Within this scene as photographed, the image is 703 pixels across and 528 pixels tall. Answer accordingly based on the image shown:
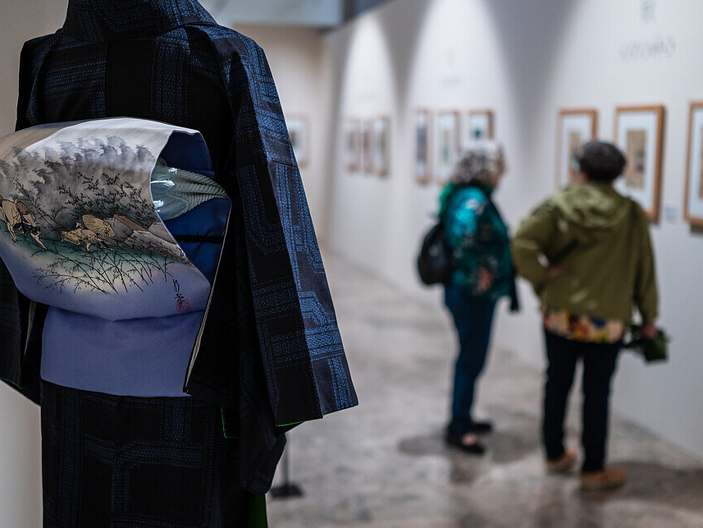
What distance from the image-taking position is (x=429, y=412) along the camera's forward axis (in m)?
5.01

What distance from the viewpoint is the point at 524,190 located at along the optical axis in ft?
20.7

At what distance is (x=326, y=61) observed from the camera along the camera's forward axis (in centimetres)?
1298

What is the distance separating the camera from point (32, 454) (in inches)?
109

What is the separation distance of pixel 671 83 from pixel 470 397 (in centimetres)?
204

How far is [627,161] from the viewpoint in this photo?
487 cm

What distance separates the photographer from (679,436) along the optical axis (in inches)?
172

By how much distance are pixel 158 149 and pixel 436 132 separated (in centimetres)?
690

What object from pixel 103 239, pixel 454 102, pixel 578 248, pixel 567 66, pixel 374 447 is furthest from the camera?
pixel 454 102

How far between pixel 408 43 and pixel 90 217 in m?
7.90

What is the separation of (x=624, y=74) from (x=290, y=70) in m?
8.98

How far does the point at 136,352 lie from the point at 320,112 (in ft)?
40.6

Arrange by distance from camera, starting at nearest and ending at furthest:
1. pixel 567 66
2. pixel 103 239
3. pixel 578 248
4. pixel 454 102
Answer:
1. pixel 103 239
2. pixel 578 248
3. pixel 567 66
4. pixel 454 102

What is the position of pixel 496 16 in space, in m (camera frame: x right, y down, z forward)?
(1.19, -2.03, 6.66)

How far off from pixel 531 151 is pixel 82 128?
509 cm

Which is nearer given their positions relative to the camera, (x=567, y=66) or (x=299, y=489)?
(x=299, y=489)

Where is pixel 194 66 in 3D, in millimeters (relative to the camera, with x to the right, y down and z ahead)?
(-314, -395, 1639)

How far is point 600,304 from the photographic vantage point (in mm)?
3652

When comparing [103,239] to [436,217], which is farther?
[436,217]

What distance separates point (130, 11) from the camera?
164 centimetres

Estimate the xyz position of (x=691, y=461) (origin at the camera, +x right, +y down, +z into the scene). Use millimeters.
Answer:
(1751, 1015, 4185)

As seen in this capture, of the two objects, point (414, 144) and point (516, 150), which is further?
point (414, 144)

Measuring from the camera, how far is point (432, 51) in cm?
822
